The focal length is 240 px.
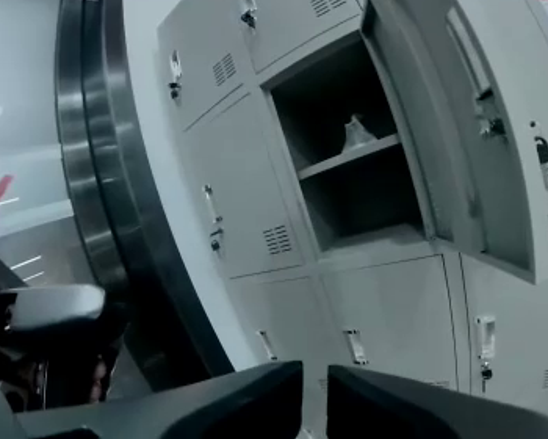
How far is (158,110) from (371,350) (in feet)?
3.039

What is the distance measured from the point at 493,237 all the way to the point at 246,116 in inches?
21.35

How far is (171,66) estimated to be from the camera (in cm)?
69.1

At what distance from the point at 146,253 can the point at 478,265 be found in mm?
757

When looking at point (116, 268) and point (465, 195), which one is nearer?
point (465, 195)

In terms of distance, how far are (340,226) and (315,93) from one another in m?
0.417

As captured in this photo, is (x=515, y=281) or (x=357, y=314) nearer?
(x=515, y=281)

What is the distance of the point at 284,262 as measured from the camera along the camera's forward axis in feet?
1.873

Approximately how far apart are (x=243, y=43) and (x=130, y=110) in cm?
36.5

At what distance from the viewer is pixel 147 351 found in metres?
0.673

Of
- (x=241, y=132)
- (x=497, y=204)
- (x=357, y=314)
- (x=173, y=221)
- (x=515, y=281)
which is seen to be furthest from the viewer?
(x=173, y=221)

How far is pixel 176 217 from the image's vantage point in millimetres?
689

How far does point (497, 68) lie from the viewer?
12.1 centimetres

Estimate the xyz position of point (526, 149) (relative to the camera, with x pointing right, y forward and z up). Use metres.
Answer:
(0.191, 0.119, 0.063)

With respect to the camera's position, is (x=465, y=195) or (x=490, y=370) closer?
(x=465, y=195)

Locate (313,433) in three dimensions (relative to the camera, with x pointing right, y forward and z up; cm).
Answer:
(11.6, 67.0, -79.7)

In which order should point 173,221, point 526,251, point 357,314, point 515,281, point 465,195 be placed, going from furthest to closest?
point 173,221, point 357,314, point 515,281, point 465,195, point 526,251

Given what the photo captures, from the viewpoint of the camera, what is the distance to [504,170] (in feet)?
0.490

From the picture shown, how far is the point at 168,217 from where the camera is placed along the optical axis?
26.26 inches

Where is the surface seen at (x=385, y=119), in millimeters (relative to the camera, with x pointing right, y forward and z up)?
(358, 710, 342)

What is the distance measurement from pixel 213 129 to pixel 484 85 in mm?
597

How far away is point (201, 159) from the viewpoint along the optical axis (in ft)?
2.207

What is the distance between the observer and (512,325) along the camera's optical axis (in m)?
0.282
